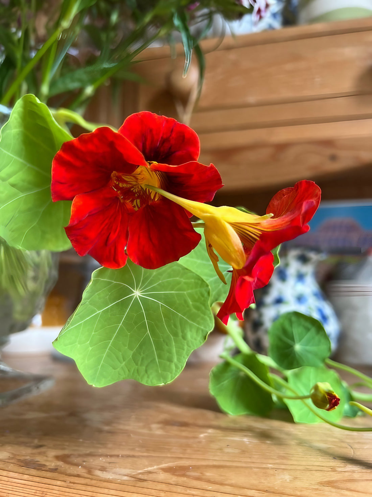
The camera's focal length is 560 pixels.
Quick one: depth of pixel (302, 222)?
A) 1000 mm
B) 550 mm
C) 166 mm
D) 303 mm
Answer: C)
How much is the distance from the red nasturtium flower at (126, 195) to the green nasturtium leaf at (137, 324)?
A) 24 mm
B) 13 mm
C) 47 mm
Answer: C)
How much distance separates the camera from the red nasturtium flower at (126, 195)?
A) 274 mm
B) 193 mm
C) 135 mm
Answer: B)
Where along the depth axis is the green nasturtium leaf at (137, 324), counting from the camera?
A) 48 mm
B) 200 mm
C) 125 mm
D) 78 mm
Answer: B)
I'd like to know the distance between pixel (302, 222) and pixel (136, 236).
A) 121 mm
B) 57 mm
C) 27 mm
Answer: B)
